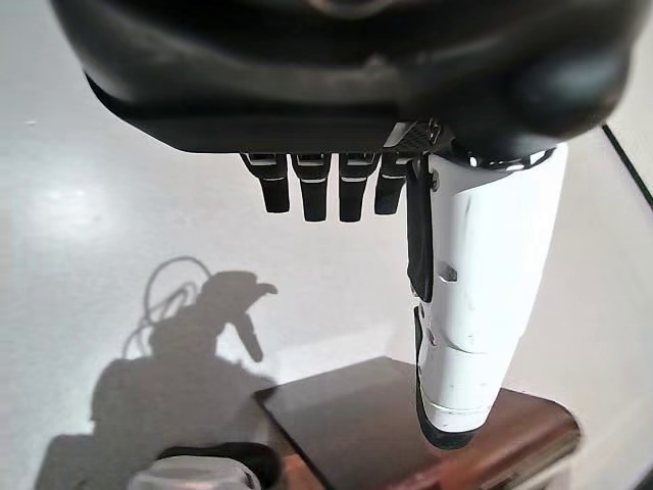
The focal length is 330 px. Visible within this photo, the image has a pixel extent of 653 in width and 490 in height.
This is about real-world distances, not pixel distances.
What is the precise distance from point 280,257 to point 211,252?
12.0 cm

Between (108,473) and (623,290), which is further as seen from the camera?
(623,290)

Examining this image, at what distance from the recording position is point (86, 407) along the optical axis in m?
0.460

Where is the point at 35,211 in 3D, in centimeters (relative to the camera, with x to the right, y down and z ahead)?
(-45.1, -4.4, 49.9)

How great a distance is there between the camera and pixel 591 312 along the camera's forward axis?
91.0 centimetres

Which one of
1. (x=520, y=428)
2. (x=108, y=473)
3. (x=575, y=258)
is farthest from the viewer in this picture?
(x=575, y=258)

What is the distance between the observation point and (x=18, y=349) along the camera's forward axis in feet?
1.475

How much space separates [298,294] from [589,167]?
108.2 centimetres

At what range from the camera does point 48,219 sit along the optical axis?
50.3 cm

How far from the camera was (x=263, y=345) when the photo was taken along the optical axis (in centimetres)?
56.8

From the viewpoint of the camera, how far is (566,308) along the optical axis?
87.7 cm

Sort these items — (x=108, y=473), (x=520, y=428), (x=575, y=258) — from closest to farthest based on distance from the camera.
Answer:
(x=520, y=428), (x=108, y=473), (x=575, y=258)

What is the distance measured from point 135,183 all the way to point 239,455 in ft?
1.523

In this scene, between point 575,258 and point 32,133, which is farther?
point 575,258

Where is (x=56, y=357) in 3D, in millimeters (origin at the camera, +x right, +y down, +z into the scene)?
(-387, 162, 462)

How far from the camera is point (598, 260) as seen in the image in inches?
38.73

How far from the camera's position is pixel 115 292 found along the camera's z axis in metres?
0.509

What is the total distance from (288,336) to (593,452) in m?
0.797

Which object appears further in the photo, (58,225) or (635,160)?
(635,160)

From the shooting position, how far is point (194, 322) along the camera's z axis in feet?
1.766

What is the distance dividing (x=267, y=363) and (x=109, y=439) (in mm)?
233

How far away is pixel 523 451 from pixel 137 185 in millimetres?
633

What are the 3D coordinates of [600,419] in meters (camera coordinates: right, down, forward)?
(0.656, 0.440, 0.819)
